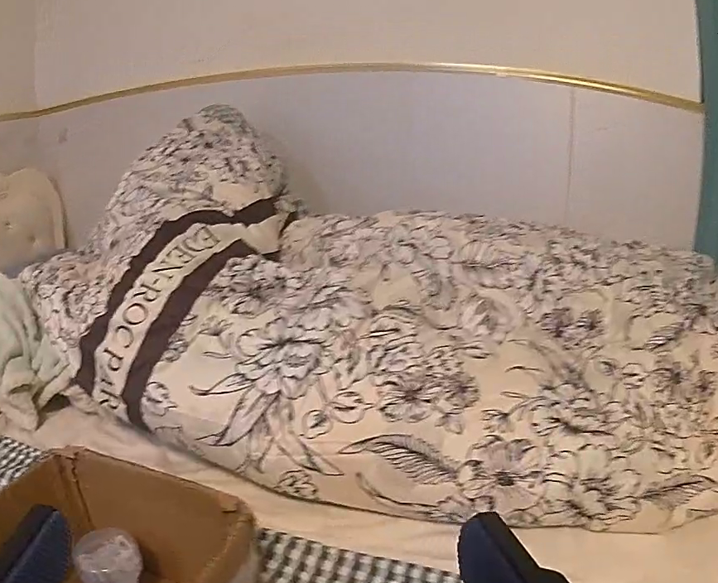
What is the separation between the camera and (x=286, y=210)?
1048 millimetres

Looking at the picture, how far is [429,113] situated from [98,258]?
0.806 metres

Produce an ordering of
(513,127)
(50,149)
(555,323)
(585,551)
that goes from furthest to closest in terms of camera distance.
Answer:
1. (50,149)
2. (513,127)
3. (555,323)
4. (585,551)

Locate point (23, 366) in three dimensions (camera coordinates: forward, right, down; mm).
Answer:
(696, -541, 108)

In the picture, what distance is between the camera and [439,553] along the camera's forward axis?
0.508m

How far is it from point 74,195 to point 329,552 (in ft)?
5.271

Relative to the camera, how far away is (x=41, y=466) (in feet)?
1.299

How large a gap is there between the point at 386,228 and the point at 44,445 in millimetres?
645

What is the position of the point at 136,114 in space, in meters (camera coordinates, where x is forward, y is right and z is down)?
(1.427, -0.663, -0.577)

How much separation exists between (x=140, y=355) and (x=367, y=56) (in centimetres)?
93.2

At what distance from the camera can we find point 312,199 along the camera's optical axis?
132.4 centimetres

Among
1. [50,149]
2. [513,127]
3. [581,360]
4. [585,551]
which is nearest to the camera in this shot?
[585,551]

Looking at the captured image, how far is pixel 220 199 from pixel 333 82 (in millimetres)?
551

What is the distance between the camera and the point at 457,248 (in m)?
0.779

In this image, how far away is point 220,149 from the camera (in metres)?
0.988

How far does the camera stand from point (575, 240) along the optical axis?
0.808 m

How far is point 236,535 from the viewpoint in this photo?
0.340m

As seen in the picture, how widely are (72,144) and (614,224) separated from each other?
66.10 inches

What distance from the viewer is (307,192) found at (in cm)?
132.4

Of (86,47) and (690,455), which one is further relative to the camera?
(86,47)

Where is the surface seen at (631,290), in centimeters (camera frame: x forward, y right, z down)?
(70.4, 41.8, -1.7)

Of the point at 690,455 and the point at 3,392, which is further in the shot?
the point at 3,392

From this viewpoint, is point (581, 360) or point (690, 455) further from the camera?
point (581, 360)
